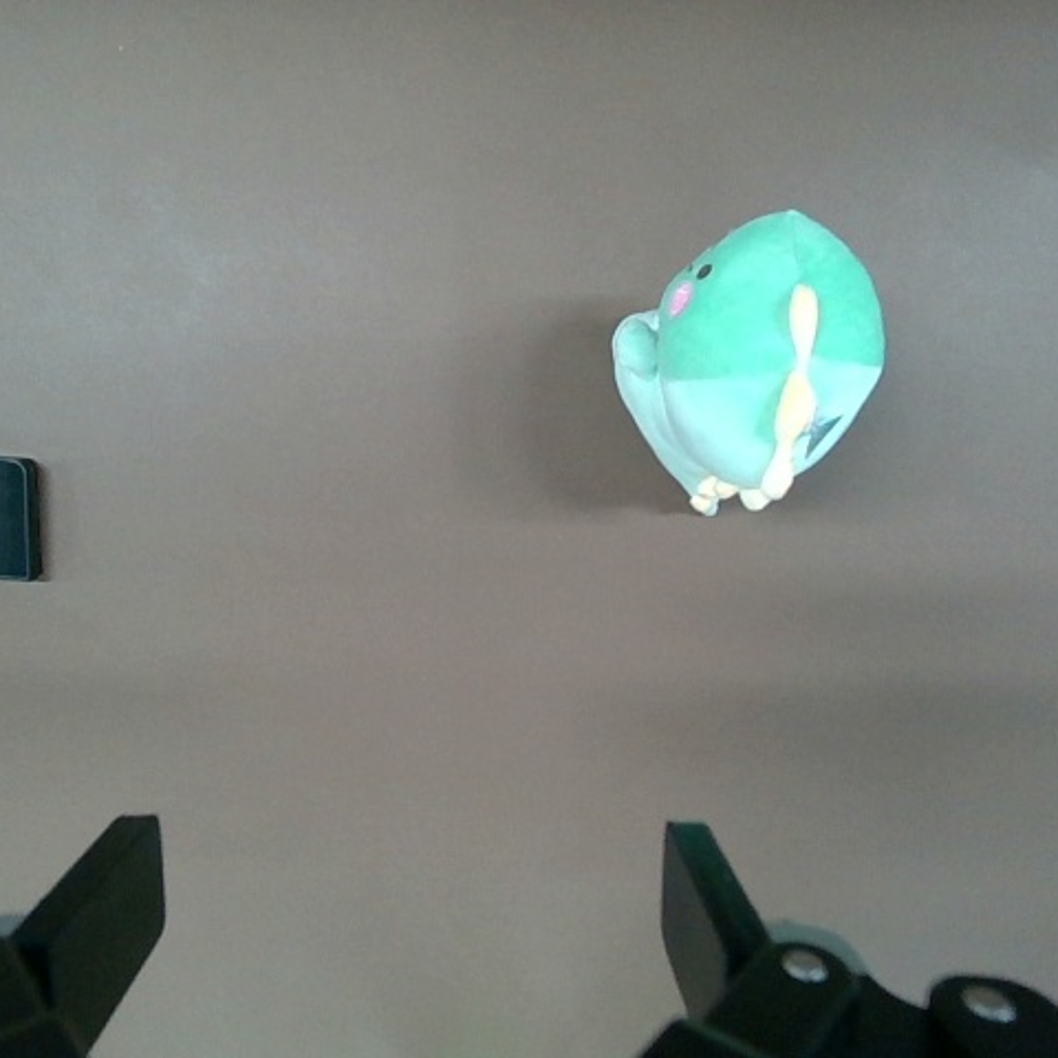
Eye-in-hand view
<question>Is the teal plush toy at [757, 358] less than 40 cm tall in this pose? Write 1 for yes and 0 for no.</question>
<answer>1</answer>
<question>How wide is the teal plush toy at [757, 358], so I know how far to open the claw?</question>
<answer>I'd put it at 11.0 cm.</answer>
